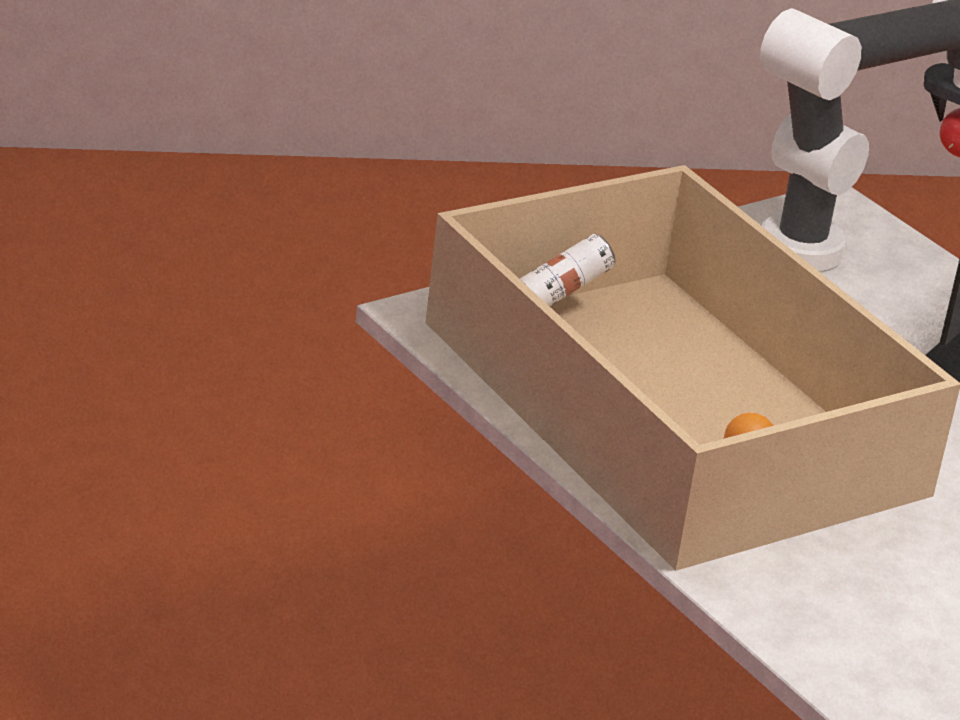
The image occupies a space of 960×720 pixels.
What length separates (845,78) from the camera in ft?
11.611

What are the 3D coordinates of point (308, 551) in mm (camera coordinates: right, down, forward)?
(-304, 340, 4577)

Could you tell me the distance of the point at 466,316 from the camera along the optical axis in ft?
11.110

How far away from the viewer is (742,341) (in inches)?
138.99

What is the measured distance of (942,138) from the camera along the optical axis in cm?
398.2

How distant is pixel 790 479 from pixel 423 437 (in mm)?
1891

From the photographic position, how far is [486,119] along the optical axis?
5848 millimetres

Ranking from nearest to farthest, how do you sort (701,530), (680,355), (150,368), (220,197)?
(701,530)
(680,355)
(150,368)
(220,197)

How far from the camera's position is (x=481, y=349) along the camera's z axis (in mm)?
3369

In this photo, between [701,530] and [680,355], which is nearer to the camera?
[701,530]

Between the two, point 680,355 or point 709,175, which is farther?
point 709,175

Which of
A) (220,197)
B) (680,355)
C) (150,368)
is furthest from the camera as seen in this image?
(220,197)

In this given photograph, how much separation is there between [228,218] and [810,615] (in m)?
2.766

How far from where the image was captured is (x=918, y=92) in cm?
596.3

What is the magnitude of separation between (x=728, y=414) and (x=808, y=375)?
131 millimetres

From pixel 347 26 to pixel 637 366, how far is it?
7.887 ft

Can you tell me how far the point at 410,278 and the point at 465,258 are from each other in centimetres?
207.1

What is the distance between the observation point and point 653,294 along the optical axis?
3.613m

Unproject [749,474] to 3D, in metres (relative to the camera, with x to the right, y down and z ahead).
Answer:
(0.319, 0.135, 3.049)

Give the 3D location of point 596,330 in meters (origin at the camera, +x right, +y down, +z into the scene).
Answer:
(0.159, -0.040, 3.514)

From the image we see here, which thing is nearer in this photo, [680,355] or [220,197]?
[680,355]

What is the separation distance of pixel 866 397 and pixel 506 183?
2.586 metres

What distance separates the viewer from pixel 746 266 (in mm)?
3491
